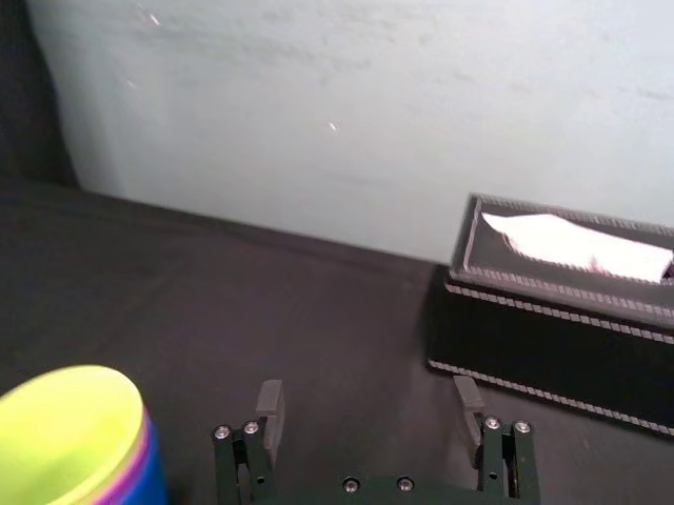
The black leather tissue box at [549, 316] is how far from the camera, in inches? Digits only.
10.0
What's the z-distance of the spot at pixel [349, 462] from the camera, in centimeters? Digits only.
26.0
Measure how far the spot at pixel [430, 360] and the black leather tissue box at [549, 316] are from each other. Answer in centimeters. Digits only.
9.4
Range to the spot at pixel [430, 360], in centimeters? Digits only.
31.3
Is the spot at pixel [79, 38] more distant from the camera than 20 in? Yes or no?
Yes.
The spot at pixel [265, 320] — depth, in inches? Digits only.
14.3
